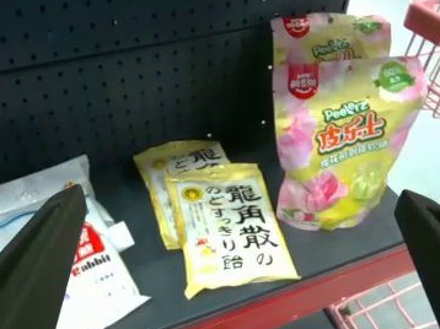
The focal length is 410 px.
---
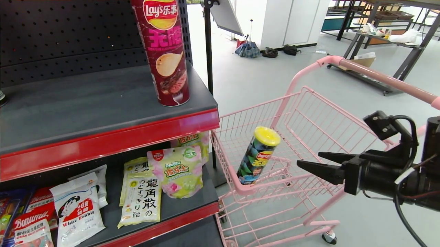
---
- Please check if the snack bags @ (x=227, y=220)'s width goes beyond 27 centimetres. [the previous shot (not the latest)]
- nope
